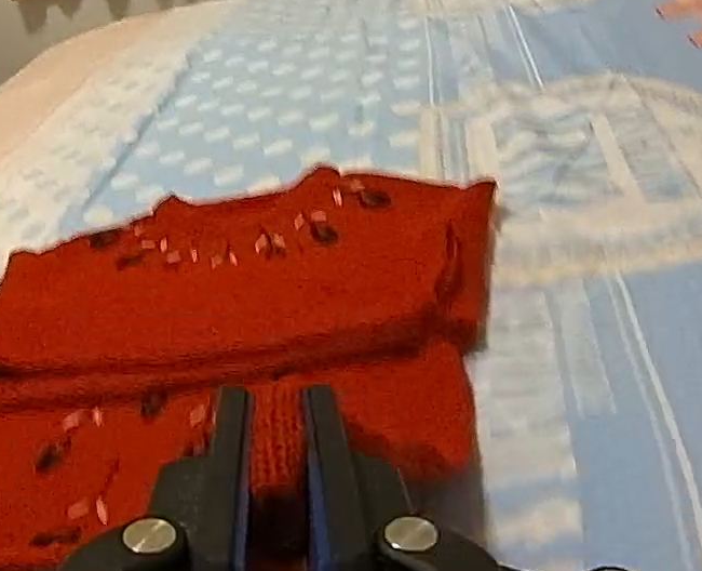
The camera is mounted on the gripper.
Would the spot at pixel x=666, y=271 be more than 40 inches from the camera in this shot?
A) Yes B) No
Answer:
B
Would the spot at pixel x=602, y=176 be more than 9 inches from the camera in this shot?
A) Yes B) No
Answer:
A
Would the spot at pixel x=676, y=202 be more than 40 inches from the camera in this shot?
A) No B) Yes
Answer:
A
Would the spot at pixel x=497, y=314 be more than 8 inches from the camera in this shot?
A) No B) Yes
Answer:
B
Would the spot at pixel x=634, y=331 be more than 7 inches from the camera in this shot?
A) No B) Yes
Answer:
B
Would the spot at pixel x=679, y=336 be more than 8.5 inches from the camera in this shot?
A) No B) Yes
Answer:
B
